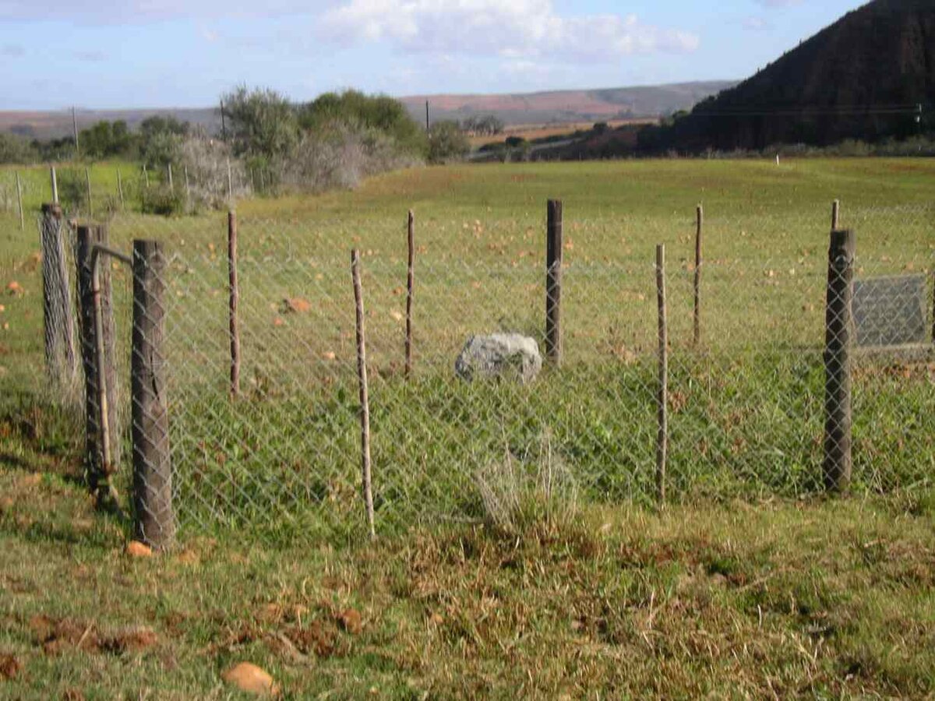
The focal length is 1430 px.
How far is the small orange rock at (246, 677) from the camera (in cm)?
429.7
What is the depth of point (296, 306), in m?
14.582
